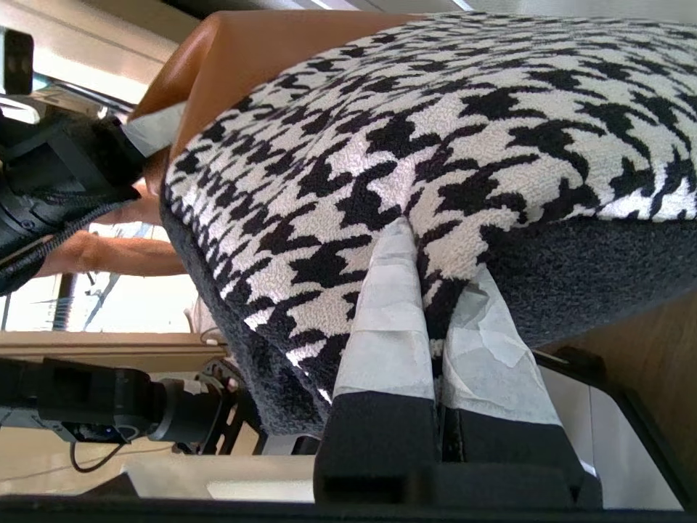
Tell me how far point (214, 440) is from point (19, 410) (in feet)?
0.754

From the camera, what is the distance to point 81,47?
73.7 centimetres

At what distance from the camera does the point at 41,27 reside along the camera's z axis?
27.12 inches

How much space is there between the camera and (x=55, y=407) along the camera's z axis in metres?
0.588

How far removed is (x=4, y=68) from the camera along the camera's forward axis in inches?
12.42

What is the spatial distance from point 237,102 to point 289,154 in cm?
9.8

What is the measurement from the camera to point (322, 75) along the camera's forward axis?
0.768 feet

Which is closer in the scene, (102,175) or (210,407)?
(102,175)

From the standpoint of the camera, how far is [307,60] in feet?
0.820

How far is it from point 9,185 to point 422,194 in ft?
1.117

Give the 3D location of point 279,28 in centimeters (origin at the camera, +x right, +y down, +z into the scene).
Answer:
(-4.1, -14.1, 28.6)

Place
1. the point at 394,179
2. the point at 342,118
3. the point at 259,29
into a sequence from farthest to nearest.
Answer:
1. the point at 259,29
2. the point at 342,118
3. the point at 394,179

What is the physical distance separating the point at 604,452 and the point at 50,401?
657 millimetres

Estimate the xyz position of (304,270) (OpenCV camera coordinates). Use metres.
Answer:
(-0.014, 0.003, 0.155)

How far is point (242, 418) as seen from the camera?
0.651 meters

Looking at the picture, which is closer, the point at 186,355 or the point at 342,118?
the point at 342,118

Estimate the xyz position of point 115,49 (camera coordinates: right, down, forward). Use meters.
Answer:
(-0.354, -0.324, 0.734)

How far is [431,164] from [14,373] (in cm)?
63.5

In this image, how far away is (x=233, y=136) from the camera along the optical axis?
9.02 inches

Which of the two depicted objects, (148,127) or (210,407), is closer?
(148,127)

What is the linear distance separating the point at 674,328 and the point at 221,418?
69.0 centimetres

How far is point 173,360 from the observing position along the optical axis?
5.369 ft

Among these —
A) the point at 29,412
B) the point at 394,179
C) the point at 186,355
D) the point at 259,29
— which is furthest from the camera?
the point at 186,355
